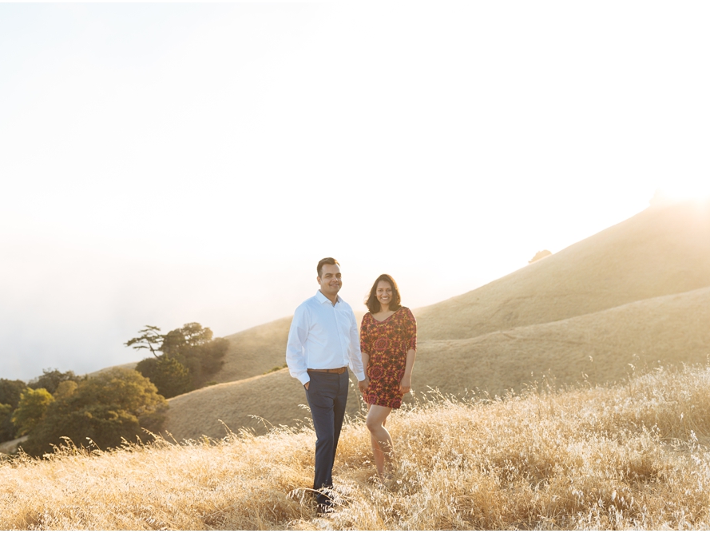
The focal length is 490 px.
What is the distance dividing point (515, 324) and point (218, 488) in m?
32.1

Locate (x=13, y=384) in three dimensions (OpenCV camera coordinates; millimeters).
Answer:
(-33898, 11774, 48527)

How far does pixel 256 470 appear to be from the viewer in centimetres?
522

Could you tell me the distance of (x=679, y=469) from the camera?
4.43 metres

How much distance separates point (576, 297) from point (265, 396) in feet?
77.1

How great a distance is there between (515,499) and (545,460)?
884 millimetres

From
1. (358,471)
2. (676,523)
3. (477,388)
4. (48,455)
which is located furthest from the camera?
(477,388)

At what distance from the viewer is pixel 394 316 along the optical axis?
5.43 metres

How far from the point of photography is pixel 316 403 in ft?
15.3

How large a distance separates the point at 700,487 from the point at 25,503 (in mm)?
6200

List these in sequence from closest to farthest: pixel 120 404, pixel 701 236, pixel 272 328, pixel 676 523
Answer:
pixel 676 523 < pixel 120 404 < pixel 701 236 < pixel 272 328

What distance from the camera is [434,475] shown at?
166 inches

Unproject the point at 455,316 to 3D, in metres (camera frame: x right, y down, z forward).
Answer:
(8.09, 4.00, 39.00)

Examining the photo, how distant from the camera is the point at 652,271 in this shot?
3506cm

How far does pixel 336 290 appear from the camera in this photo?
198 inches

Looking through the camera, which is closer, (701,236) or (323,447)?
(323,447)

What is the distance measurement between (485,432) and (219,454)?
11.6ft

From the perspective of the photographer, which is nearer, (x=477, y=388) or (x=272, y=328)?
(x=477, y=388)

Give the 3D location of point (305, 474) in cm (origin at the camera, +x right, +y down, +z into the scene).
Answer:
(-53, 221, 516)

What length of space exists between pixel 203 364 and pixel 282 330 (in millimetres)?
11087

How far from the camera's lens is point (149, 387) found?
29.7 meters

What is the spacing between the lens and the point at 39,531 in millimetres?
4363

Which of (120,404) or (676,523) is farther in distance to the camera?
(120,404)
